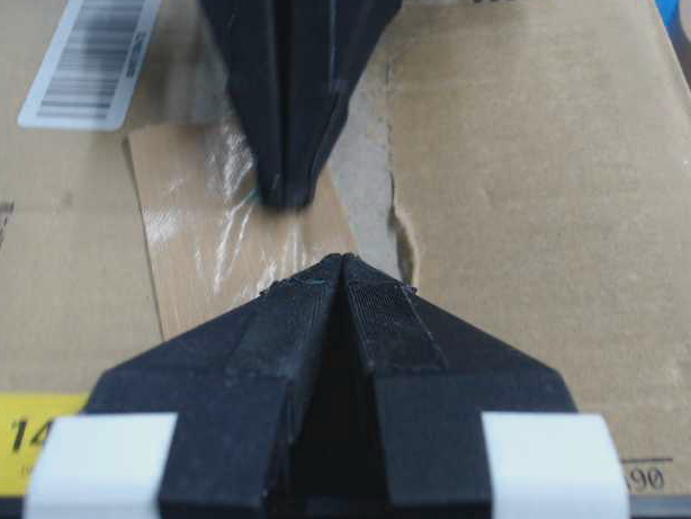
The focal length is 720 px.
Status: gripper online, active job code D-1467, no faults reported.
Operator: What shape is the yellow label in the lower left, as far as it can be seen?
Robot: rectangular
Operator: Judging from the image, how far is the spot at pixel (415, 236) from the spot at pixel (420, 388)? In cm, please. Roughly is fine.
Robot: 8 cm
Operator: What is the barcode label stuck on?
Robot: The barcode label is on the cardboard surface.
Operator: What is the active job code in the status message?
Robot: The active job code is D-1467.
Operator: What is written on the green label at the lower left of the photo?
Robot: The label at the lower left is yellow, not green, and the number 14 can be seen on it.
Operator: Checking: how far is the tape at (231, 231) from my camera right now? In cm, please. Roughly is fine.
Robot: 15 cm
Operator: Straight-line distance, the spot at pixel (549, 155) to the tape at (231, 231)? In cm, please. Roughly is fine.
Robot: 7 cm
